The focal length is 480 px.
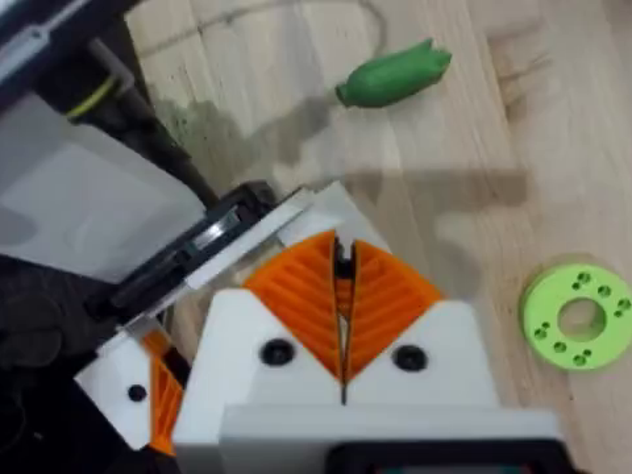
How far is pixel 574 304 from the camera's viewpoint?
39.6 centimetres

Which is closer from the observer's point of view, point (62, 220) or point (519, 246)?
point (62, 220)

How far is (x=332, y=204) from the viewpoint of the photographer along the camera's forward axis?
235 millimetres

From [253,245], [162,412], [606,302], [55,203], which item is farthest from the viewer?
[606,302]

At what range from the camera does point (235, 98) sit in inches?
16.33

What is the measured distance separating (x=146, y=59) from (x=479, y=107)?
28.7cm

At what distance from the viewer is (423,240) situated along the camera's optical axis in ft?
1.342

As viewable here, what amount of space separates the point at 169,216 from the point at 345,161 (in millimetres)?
220

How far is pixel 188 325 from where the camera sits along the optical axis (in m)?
0.447

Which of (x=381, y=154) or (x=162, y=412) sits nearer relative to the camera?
(x=162, y=412)

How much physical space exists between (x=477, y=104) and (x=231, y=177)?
21.7 centimetres

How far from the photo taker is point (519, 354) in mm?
411

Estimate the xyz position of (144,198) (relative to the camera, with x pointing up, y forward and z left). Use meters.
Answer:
(0.016, 0.201, 0.071)

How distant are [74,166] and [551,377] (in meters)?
0.400

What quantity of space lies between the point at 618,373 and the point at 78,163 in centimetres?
43.4

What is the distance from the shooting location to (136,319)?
26.1cm

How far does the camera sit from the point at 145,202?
7.96 inches

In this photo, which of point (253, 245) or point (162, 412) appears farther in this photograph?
point (162, 412)

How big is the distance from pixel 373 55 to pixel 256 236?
23.7 centimetres

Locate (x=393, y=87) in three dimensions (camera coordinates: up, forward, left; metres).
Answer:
(0.115, 0.367, -0.059)

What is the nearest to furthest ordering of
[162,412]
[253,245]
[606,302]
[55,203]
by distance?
[55,203] < [253,245] < [162,412] < [606,302]

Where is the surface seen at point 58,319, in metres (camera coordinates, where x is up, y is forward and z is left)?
(-0.233, 1.387, 0.727)

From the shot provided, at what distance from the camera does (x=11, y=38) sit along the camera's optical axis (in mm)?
117
